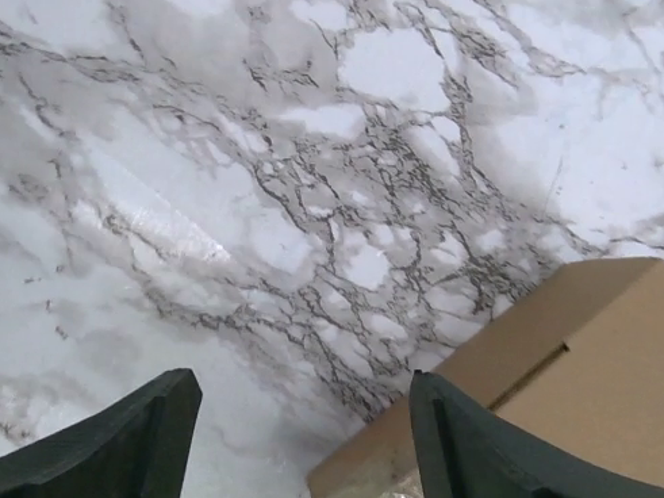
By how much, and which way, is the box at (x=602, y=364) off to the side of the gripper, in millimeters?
Probably 123 millimeters to the right.
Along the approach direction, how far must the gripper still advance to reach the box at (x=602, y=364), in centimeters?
About 4.5 centimeters, forward only.
